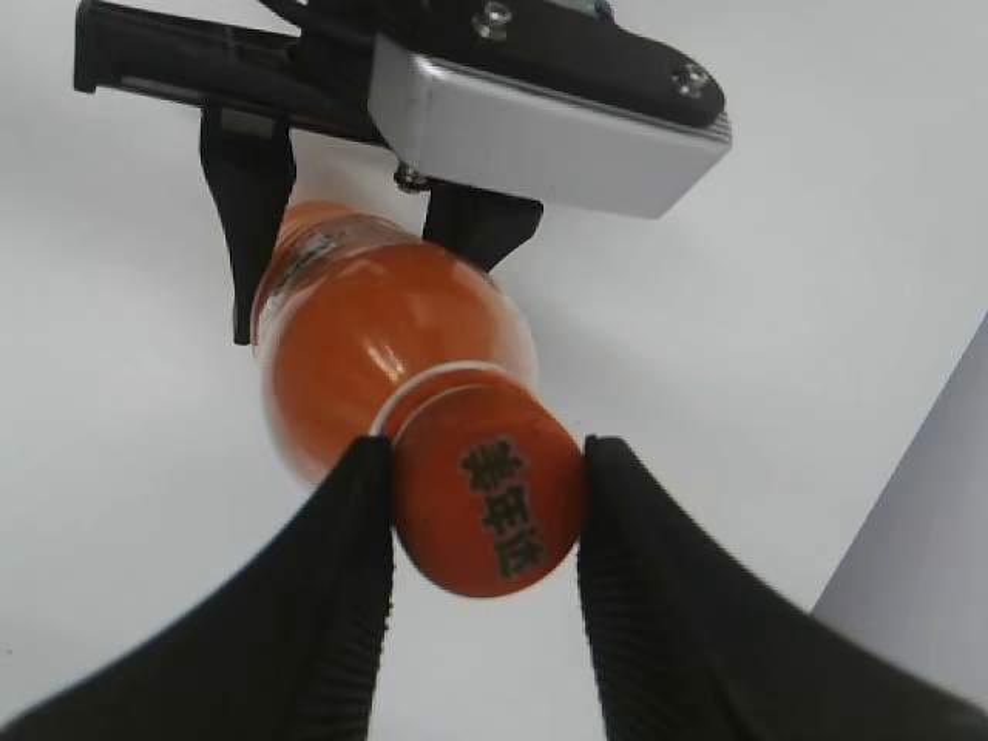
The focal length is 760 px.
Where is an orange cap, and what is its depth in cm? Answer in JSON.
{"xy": [488, 470], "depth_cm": 10.6}
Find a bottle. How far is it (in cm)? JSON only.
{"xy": [386, 335], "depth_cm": 14.8}
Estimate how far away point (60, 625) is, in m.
0.328
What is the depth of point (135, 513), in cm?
32.7
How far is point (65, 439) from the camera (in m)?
0.312
